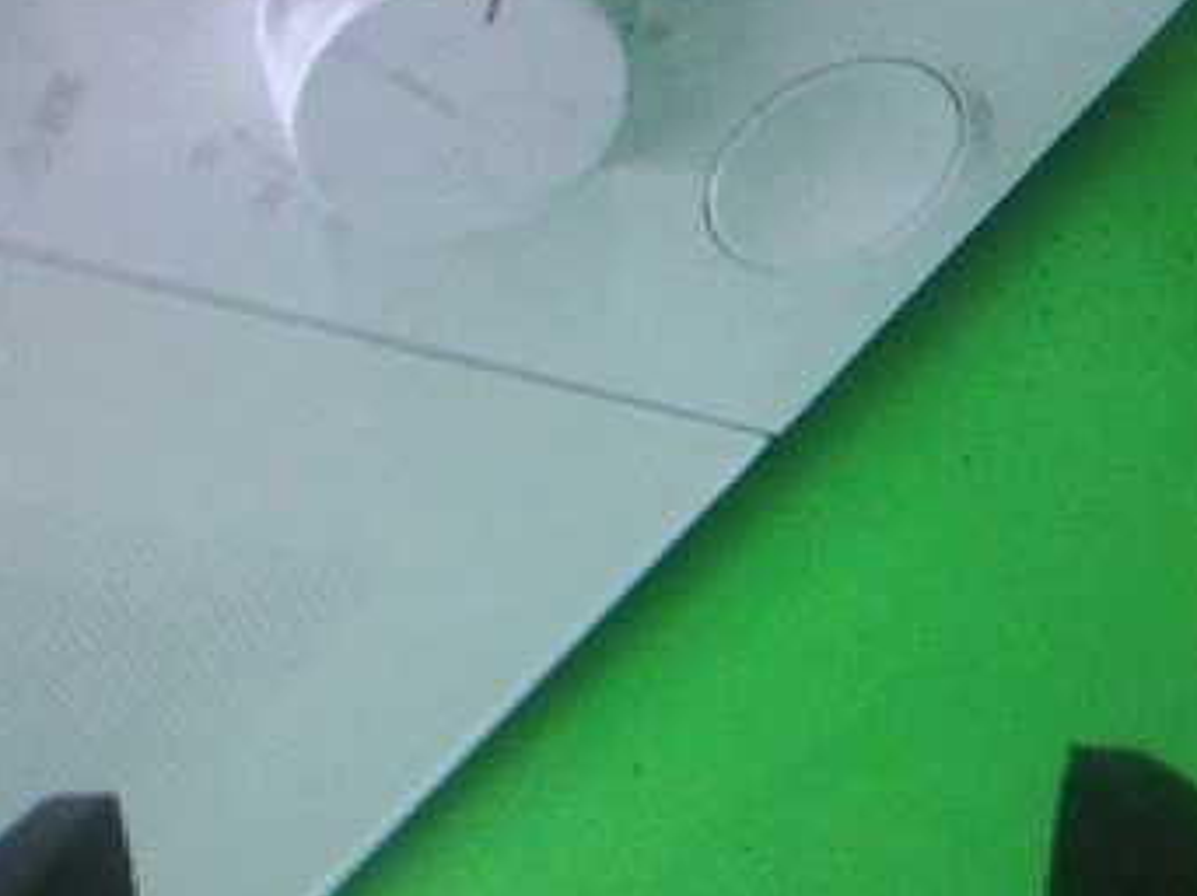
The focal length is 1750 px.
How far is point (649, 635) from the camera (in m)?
0.293
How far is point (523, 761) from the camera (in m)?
0.308
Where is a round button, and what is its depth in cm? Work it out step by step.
Position in the image: (838, 162)
Endpoints: (709, 188), (964, 141)
Apparent size = √((964 - 709)² + (188 - 141)²) = 259 px
Actual size ≈ 3.5 cm
Distance = focal length · actual size / apparent size = 1750 · 3.5 / 259 = 23.6 cm
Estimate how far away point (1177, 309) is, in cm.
23.2
